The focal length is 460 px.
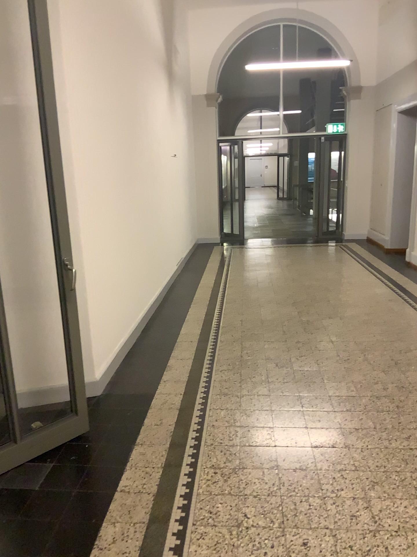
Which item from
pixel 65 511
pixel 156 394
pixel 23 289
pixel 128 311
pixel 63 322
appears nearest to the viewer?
pixel 65 511

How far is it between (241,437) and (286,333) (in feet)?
5.85

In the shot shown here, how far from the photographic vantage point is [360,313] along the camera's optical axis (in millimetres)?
4816

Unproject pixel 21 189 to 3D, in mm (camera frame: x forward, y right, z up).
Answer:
(2869, -1157, 516)

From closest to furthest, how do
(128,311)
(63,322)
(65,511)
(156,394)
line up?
(65,511), (63,322), (156,394), (128,311)

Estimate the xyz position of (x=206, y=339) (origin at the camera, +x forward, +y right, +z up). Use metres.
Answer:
(4.23, -0.01, -0.61)

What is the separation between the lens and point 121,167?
4.12 m

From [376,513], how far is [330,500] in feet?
0.66

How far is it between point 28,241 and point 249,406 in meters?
1.78

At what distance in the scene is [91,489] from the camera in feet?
7.40

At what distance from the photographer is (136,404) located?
308 centimetres

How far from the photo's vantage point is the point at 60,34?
2.73 m

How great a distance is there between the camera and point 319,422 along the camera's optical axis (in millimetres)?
2805

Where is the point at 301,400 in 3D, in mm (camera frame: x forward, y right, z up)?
(3076, 629, -853)

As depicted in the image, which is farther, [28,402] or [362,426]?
[28,402]

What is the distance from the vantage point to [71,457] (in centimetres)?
253

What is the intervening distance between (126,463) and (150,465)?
13 cm

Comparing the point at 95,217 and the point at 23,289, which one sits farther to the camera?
the point at 95,217

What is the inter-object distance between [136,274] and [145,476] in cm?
251

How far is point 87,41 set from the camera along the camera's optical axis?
10.5ft

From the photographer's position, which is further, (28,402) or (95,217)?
(95,217)

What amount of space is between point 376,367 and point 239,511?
186 cm

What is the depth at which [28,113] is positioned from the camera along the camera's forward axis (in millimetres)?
2807
